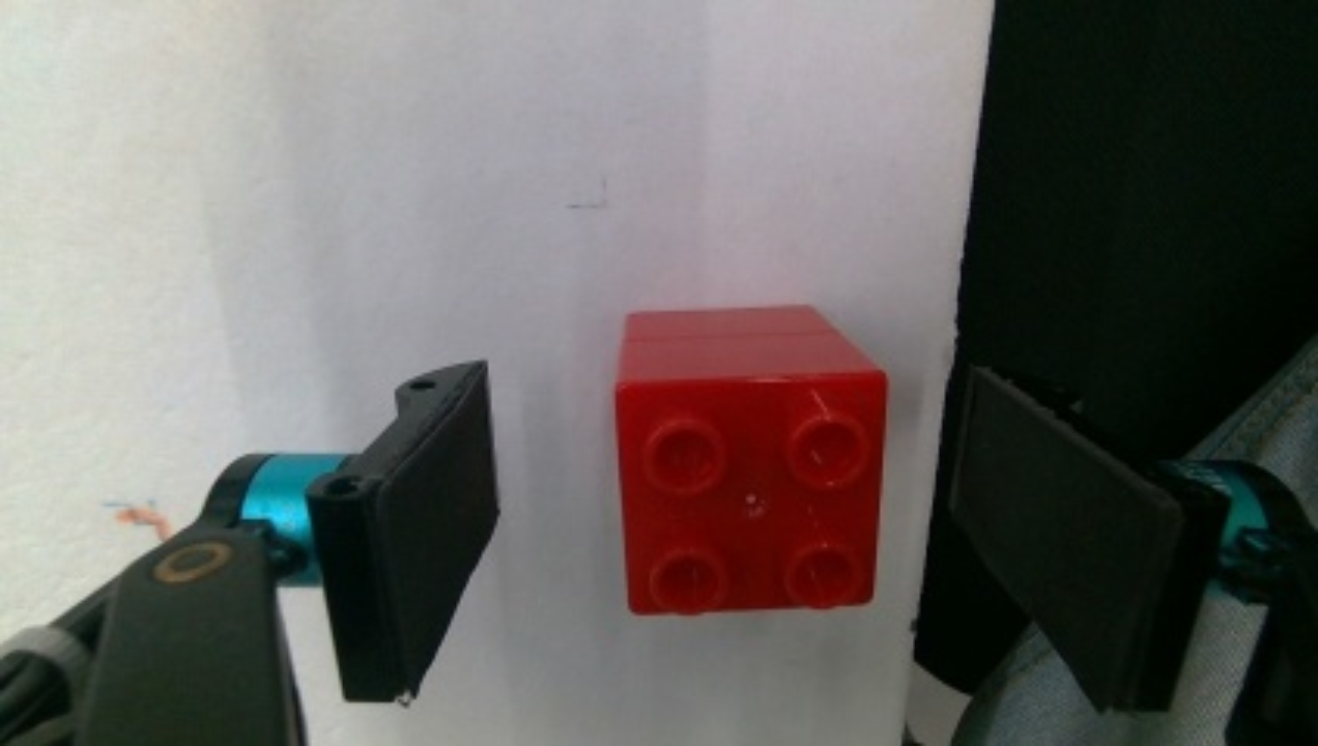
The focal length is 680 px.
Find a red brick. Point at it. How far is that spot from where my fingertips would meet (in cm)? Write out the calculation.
Where the fingertips would meet: pixel (716, 418), depth ≈ 11.4 cm
Red brick: pixel (747, 458), depth ≈ 7.7 cm
Ahead = object depth − fingertip depth = 7.7 − 11.4 = -3.7 cm
Right of the fingertips ≈ 0.0 cm
Down from the fingertips ≈ 0.2 cm
Total distance = √(ahead² + right² + down²) = √((-3.7)² + 0.0² + 0.2²) = 3.7 cm
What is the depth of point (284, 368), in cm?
11.8
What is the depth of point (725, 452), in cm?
7.5
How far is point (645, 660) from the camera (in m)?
0.134
